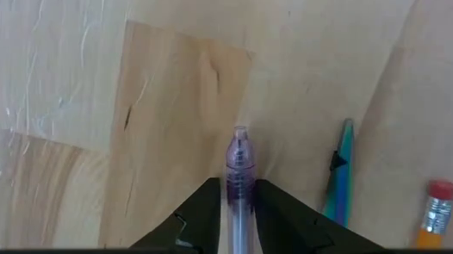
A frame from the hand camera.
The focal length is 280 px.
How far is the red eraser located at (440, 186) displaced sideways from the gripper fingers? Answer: Estimate: 77 mm right.
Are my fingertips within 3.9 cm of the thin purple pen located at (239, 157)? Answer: yes
